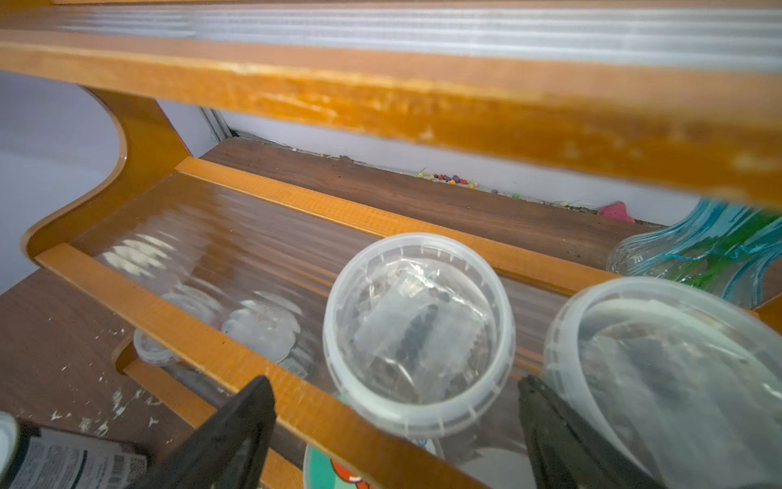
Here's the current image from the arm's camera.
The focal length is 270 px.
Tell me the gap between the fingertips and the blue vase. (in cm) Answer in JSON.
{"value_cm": 29.8}

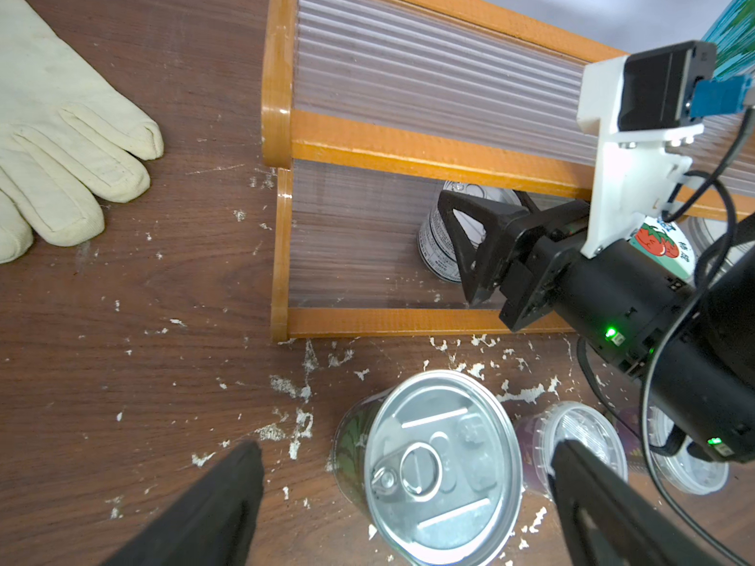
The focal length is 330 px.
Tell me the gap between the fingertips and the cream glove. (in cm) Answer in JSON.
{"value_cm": 33.8}

